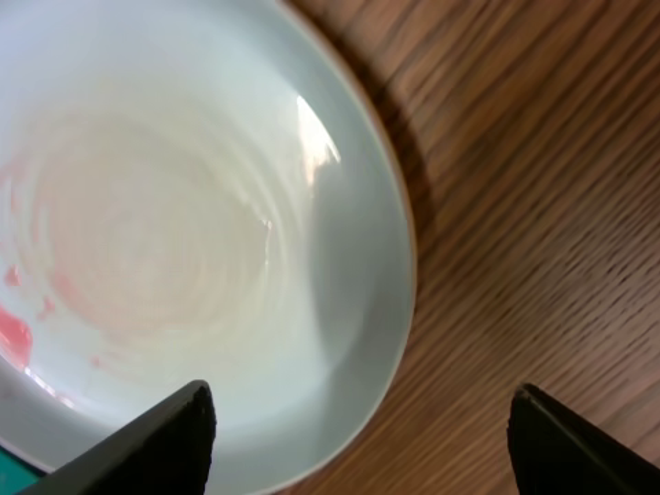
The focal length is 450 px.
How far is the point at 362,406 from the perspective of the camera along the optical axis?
0.149m

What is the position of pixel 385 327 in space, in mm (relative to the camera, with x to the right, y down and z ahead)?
(18, 26, 142)

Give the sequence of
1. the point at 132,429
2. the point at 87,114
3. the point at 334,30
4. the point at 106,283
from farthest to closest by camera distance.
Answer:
the point at 106,283 → the point at 87,114 → the point at 334,30 → the point at 132,429

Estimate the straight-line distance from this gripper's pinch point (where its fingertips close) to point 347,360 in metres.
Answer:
0.062

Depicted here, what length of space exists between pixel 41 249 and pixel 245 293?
0.253ft

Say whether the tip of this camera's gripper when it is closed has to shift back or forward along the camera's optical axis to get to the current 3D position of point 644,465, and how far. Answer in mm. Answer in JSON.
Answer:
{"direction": "back", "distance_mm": 37}

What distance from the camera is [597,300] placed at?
13.4 centimetres

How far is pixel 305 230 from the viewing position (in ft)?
0.470

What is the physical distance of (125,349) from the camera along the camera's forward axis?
0.578 feet

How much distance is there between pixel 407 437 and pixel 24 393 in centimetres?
14.9

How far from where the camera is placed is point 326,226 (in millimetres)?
141

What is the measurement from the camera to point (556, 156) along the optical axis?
0.123 metres

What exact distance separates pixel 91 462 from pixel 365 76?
11.2 cm

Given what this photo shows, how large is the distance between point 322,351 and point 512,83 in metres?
0.105

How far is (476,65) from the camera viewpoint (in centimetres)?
12.1

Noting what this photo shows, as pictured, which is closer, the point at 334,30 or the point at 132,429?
the point at 132,429

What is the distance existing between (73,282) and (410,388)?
0.428 feet

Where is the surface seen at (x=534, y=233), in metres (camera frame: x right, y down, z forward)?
(0.062, -0.004, 0.132)

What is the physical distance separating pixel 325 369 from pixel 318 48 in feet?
0.346

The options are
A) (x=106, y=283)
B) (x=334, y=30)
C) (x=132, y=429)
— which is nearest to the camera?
(x=132, y=429)

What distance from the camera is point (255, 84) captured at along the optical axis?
12.8cm

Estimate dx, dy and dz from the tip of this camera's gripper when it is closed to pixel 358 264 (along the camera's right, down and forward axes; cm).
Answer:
(0.3, -2.9, 4.9)

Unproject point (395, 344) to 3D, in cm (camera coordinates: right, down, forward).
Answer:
(2.1, 3.1, 14.0)

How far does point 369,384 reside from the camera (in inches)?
5.89

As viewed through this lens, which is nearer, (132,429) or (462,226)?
(132,429)

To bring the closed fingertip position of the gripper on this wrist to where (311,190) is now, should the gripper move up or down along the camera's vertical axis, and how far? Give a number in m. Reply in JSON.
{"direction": "up", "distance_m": 0.052}
